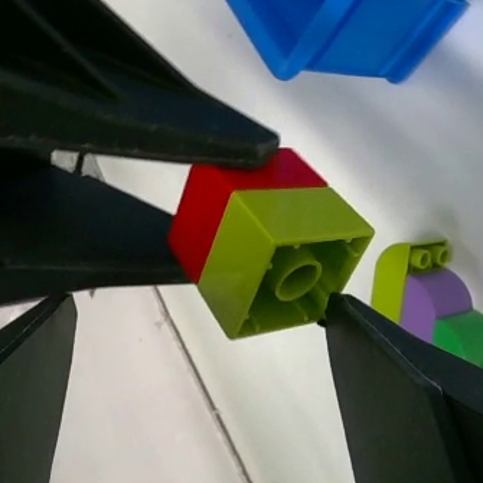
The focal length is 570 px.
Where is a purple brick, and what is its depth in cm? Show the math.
Position in the image: (436, 294)
Endpoints: (410, 276), (442, 317)
Apparent span = √((442 − 410)² + (317 − 276)²) = 52 px
Real span ≈ 2.4 cm
Distance = focal length × real span / apparent span = 570 × 2.4 / 52 = 26.3 cm
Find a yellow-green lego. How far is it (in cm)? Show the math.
Position in the image: (289, 248)
Endpoints: (235, 337), (317, 188)
Apparent span = √((317 − 235)² + (337 − 188)²) = 170 px
Real span ≈ 4.3 cm
Distance = focal length × real span / apparent span = 570 × 4.3 / 170 = 14.4 cm
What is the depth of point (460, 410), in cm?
7.4
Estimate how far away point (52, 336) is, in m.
0.13
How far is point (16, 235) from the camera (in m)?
0.16
